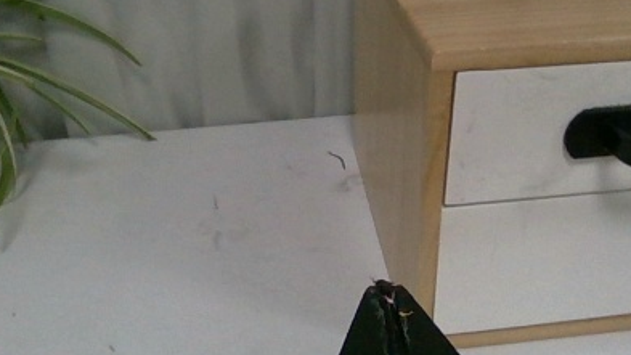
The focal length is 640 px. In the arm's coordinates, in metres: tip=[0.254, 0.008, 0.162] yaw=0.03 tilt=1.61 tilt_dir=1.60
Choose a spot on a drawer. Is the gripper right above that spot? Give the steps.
Drawer: pixel (521, 130)
Going straight down, the gripper lands: below the picture
Offset right in the picture ≈ 0.100 m
Offset up in the picture ≈ 0.213 m
Picture right, in the arm's axes = (cos(yaw), sin(yaw)) = (cos(0.03), sin(0.03)) = (1.000, 0.030)
Picture up, in the arm's axes = (-sin(yaw), cos(yaw)) = (-0.030, 1.000)
Move = offset right * picture right + offset up * picture up = 0.100 * (1.000, 0.030) + 0.213 * (-0.030, 1.000) = (0.094, 0.216) m
Goal = tip + move = (0.254, 0.008) + (0.094, 0.216) = (0.348, 0.224) m
Length of the move = sqrt(0.094^2 + 0.216^2) = 0.236 m
Lined up (within 0.02 m)? 0.236 >= 0.02, so no
